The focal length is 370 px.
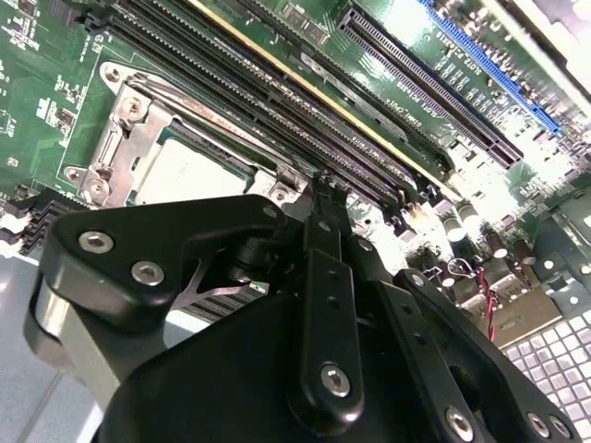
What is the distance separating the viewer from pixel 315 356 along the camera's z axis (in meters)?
0.067

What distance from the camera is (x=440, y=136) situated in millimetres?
149

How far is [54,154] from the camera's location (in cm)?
16.2

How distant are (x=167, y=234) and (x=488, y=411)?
0.085 metres

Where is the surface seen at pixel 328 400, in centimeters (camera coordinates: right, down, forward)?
(0.6, 3.0, 6.0)

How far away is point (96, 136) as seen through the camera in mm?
156

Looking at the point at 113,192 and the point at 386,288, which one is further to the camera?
the point at 113,192

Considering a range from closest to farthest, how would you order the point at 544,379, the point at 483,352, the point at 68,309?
the point at 68,309
the point at 483,352
the point at 544,379

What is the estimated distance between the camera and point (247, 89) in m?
0.137

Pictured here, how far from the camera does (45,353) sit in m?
0.081

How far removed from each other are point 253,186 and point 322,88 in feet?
0.200

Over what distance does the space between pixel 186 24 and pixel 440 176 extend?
10.4cm

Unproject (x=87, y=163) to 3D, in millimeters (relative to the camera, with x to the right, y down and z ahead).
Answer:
(-94, -25, 164)

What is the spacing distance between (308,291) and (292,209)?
0.263ft

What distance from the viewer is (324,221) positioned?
129mm

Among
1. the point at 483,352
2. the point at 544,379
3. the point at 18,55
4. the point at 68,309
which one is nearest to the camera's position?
the point at 68,309

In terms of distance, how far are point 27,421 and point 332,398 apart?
16.1cm

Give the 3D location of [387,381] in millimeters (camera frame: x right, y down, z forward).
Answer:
(20, 35, 77)

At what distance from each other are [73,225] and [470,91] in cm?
13.8

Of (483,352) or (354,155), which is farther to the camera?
(354,155)

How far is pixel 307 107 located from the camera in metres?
0.144

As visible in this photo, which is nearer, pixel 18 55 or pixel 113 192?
pixel 18 55

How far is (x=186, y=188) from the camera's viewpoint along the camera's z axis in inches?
6.33
